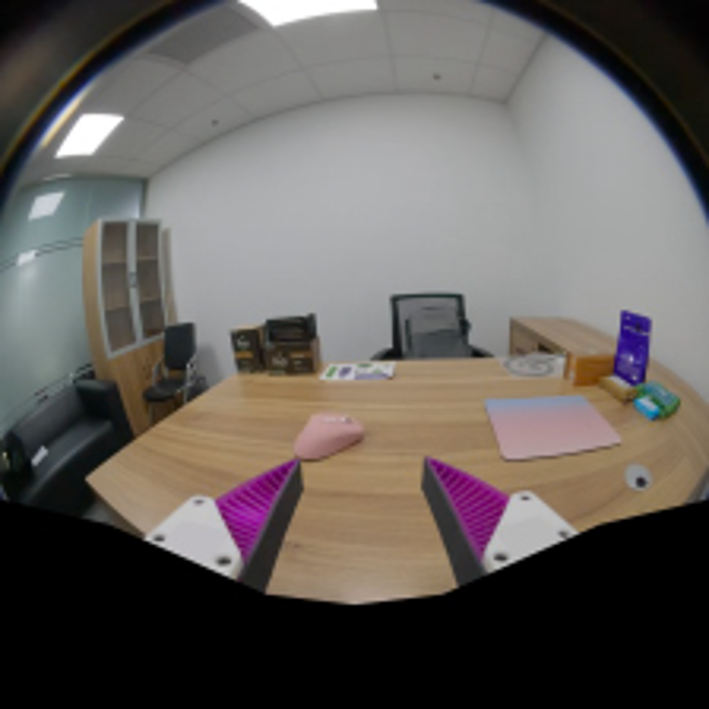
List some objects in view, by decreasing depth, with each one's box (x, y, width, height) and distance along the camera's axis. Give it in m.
black mesh office chair: [142, 323, 54, 98], 2.202 m
black mesh office chair: [373, 294, 121, 67], 1.381 m
wooden cabinet: [510, 320, 57, 34], 1.243 m
black and brown box: [231, 326, 35, 47], 0.822 m
black and brown box: [266, 339, 54, 38], 0.793 m
pink computer mouse: [294, 415, 70, 44], 0.421 m
pink and blue mousepad: [484, 396, 136, 63], 0.397 m

